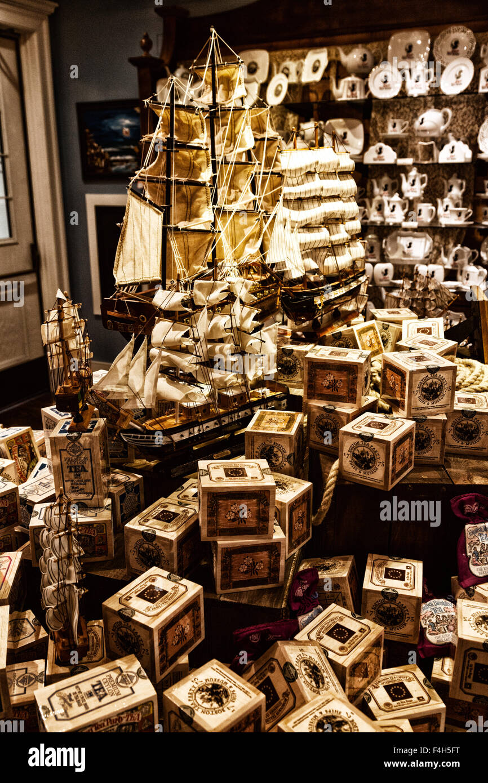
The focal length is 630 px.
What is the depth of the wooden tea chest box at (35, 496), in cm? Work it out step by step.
Opposite edges: (46, 467), (25, 527)
True size ≈ 24.2 cm
Size in pixels = √((46 - 25)² + (527 - 467)²) = 64 px
Distance = focal length × true size / size in pixels = 630 × 24.2 / 64 = 238.2 cm
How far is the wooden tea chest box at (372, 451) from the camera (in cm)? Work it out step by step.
Opposite edges: (377, 413), (377, 488)
True size ≈ 27.6 cm
Size in pixels = 488 - 413 = 75 px
Distance = focal length × true size / size in pixels = 630 × 27.6 / 75 = 231.8 cm
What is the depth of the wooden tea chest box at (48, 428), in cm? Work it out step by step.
Opposite edges: (69, 413), (48, 459)
True size ≈ 20.8 cm
Size in pixels = √((69 - 48)² + (459 - 413)²) = 51 px
Distance = focal length × true size / size in pixels = 630 × 20.8 / 51 = 256.9 cm
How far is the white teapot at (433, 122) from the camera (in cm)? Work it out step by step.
Opposite edges: (414, 122), (450, 122)
True size ≈ 24.8 cm
Size in pixels = 450 - 414 = 36 px
Distance = focal length × true size / size in pixels = 630 × 24.8 / 36 = 434.0 cm
